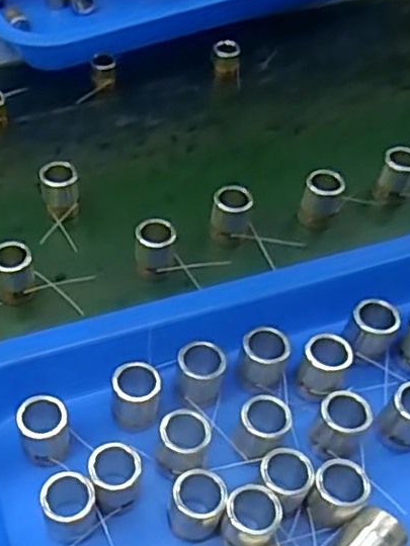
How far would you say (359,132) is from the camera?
20.50 inches

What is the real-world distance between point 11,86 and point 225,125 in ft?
0.545

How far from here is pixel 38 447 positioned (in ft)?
0.978

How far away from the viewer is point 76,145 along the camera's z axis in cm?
48.9

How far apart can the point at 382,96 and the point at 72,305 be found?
1.006ft

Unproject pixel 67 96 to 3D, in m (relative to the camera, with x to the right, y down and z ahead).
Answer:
(-0.107, -0.133, 0.525)

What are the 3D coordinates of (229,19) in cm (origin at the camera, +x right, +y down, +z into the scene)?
(1.7, -21.4, 61.8)

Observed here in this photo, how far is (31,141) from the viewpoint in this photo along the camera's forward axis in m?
0.485

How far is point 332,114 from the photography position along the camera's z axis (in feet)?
1.751

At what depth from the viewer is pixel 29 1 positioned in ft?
1.957

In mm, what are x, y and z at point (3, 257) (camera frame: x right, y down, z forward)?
(-113, -9, 367)

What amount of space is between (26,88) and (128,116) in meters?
0.083

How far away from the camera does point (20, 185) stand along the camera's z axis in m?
0.447

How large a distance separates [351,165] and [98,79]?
19.8 centimetres

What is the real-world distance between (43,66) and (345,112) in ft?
0.757

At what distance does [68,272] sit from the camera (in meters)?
0.404

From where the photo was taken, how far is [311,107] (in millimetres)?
538
